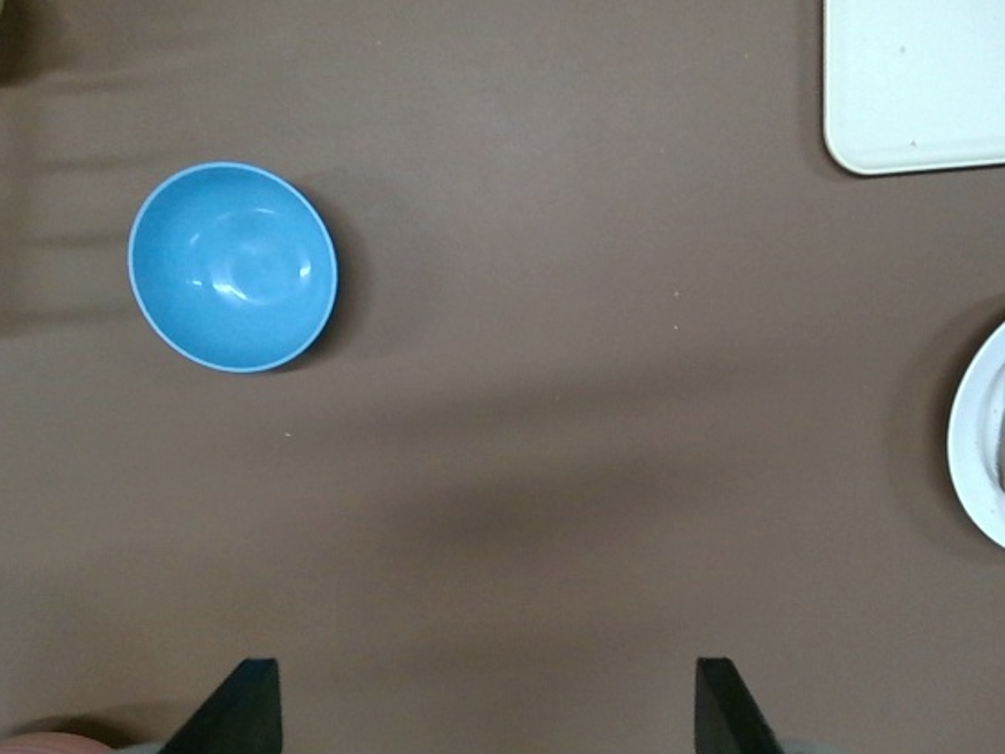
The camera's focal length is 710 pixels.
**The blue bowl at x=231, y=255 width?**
13.6 cm

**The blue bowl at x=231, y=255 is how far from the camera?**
49.4 cm

